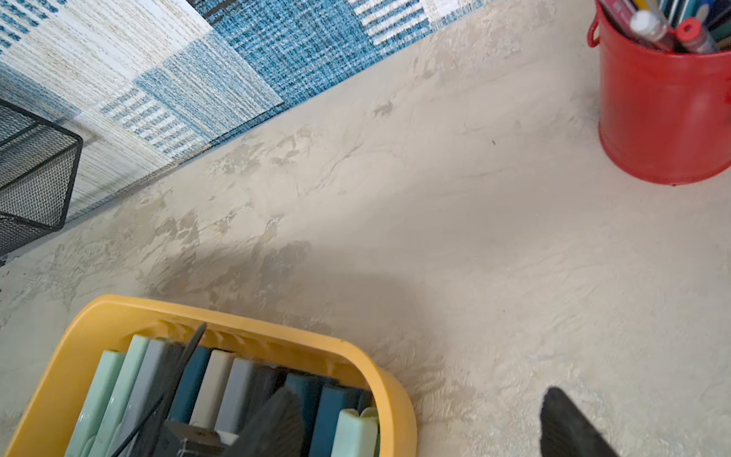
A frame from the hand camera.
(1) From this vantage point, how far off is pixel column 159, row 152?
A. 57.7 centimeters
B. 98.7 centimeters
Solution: A
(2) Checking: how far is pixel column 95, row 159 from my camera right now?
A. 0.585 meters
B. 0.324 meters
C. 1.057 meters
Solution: A
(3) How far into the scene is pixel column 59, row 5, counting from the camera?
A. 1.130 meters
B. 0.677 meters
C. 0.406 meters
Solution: C
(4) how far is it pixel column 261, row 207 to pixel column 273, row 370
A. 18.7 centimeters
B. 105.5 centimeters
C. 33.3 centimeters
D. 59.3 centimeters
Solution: A
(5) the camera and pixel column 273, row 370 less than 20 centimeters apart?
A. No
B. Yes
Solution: A
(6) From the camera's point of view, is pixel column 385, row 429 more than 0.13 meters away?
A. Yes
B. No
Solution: A
